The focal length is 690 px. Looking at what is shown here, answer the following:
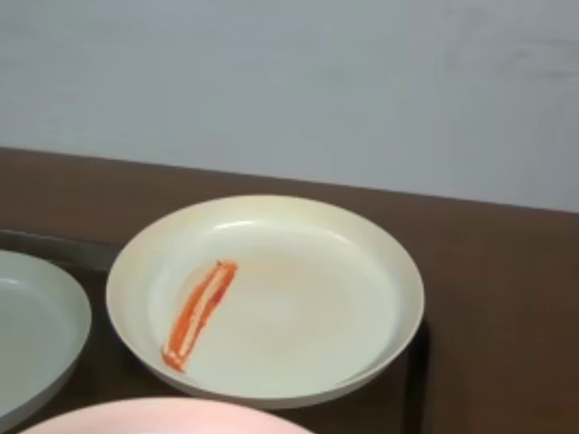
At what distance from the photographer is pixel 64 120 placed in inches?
25.96

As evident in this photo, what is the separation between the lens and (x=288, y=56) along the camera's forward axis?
1.963 ft

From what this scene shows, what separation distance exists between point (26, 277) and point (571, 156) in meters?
0.441

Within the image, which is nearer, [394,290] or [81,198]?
[394,290]

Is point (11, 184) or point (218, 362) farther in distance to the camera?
point (11, 184)

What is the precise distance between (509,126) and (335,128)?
143 millimetres

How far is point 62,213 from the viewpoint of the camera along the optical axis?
54.6 centimetres

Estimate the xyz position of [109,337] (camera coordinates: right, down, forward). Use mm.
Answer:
(-107, 72, 399)

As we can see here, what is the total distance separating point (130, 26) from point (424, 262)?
12.83 inches

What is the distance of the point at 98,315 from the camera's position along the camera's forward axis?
41.9 centimetres

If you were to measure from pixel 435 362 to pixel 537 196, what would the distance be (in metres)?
0.266

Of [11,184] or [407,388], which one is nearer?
[407,388]

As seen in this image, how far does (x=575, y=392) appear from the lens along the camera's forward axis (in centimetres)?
38.7

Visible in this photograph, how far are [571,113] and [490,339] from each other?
0.789 feet

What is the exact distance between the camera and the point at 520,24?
0.559 m

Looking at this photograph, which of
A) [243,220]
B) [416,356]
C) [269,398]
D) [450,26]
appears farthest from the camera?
[450,26]

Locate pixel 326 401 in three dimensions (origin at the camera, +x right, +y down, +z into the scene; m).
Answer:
(0.019, 0.098, 0.363)

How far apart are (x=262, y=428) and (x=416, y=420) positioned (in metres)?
0.086

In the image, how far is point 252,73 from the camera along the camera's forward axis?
2.001 feet

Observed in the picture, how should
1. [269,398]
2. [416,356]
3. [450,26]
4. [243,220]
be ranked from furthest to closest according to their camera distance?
[450,26]
[243,220]
[416,356]
[269,398]

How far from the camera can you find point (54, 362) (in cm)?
37.0

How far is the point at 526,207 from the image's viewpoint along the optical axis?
0.607 m

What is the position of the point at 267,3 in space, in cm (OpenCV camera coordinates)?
(-2.0, -17.5, 58.4)
